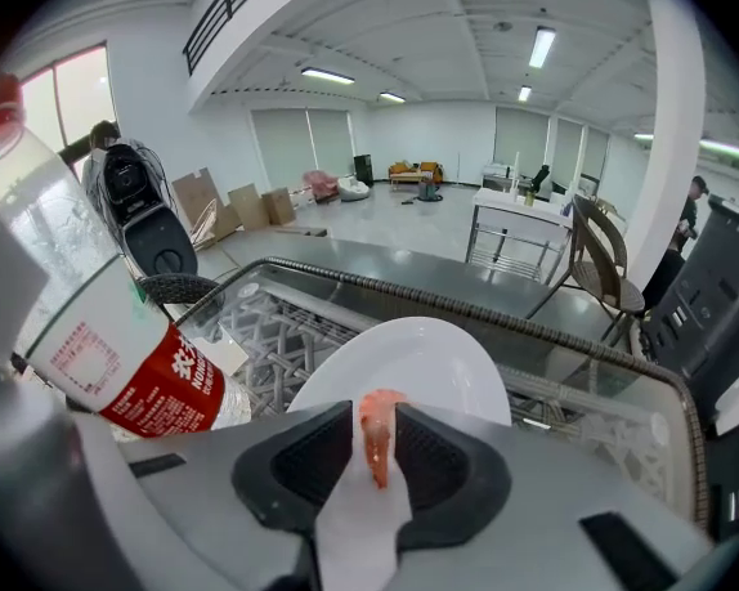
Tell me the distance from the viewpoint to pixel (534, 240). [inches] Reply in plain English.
The distance from the camera to pixel (534, 240) is 40.6 inches.
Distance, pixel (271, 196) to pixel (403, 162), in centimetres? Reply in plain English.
Going straight from pixel (271, 196) to pixel (403, 162) covers 383.6 centimetres.
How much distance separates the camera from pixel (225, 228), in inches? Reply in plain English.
The camera sees pixel (225, 228) at a depth of 115.4 inches.
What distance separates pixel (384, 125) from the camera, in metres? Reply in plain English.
From the lens, pixel (384, 125) is about 4.498 metres away.
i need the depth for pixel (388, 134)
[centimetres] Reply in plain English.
Looking through the camera, pixel (388, 134) is about 463.6 centimetres away.
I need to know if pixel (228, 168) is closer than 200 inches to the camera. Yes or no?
yes
